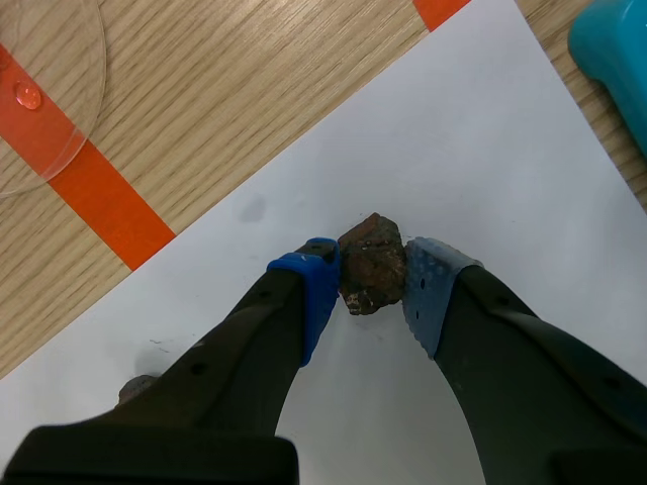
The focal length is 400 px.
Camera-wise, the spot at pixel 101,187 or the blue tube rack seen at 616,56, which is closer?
blue tube rack seen at 616,56
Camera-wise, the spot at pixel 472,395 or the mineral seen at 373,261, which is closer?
spot at pixel 472,395
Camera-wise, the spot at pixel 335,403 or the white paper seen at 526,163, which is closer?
white paper seen at 526,163
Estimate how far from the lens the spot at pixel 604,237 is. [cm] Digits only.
12
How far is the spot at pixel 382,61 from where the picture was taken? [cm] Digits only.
11
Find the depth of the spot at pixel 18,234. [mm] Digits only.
126
